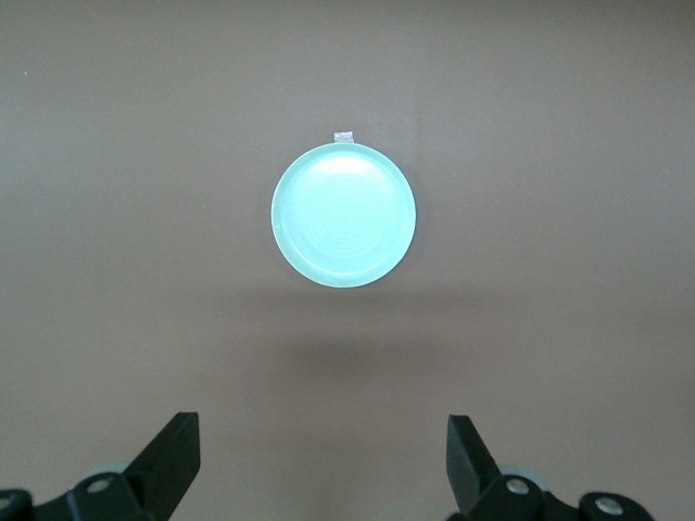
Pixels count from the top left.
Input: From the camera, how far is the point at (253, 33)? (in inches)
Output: Looks like 20.7 in.
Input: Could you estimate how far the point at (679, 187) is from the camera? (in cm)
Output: Around 53.1 cm.
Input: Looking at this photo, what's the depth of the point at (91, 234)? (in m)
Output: I'd estimate 0.573 m.
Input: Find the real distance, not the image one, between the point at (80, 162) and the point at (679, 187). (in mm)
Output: About 781 mm, straight-line.
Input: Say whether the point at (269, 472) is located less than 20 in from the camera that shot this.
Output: No
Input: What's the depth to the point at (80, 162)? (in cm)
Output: Estimated at 55.8 cm.
